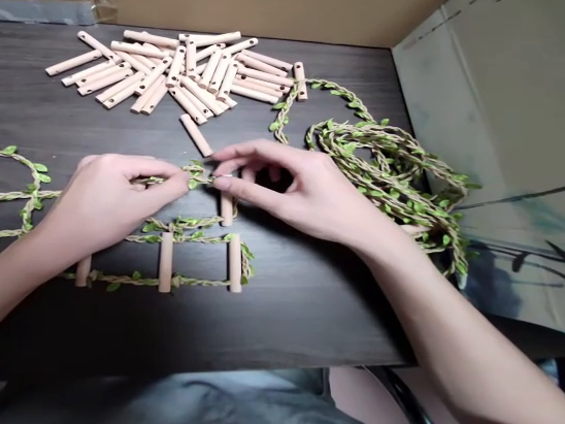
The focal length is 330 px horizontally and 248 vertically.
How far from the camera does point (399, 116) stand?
0.39 m

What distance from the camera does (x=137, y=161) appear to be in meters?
0.22

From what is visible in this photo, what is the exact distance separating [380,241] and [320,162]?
0.08 m

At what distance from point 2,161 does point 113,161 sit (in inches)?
5.17

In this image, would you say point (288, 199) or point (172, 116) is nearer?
point (288, 199)

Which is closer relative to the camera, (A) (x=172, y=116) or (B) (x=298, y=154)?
(B) (x=298, y=154)

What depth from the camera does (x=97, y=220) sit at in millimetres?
201

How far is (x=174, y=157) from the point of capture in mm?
299

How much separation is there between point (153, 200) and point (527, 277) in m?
0.29

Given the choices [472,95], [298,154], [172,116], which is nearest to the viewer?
[298,154]

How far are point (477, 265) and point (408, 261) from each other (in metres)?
0.12

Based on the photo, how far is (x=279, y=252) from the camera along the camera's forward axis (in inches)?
12.88

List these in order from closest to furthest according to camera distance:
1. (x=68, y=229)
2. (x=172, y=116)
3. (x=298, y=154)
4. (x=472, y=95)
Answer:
(x=68, y=229) < (x=298, y=154) < (x=172, y=116) < (x=472, y=95)

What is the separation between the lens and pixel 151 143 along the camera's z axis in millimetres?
289

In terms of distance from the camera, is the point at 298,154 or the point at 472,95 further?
the point at 472,95

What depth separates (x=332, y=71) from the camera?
0.37 m

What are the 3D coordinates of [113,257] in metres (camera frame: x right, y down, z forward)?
(-0.140, 0.053, 0.271)

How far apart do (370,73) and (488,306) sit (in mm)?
314

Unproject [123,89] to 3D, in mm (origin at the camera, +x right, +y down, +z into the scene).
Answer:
(-149, -153, 269)

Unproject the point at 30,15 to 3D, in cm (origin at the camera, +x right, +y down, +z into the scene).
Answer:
(-24.9, -26.0, 23.7)

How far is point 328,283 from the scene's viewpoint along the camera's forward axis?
34.0 centimetres

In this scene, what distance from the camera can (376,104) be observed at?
0.38 metres

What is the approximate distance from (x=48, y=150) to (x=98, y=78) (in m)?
0.11
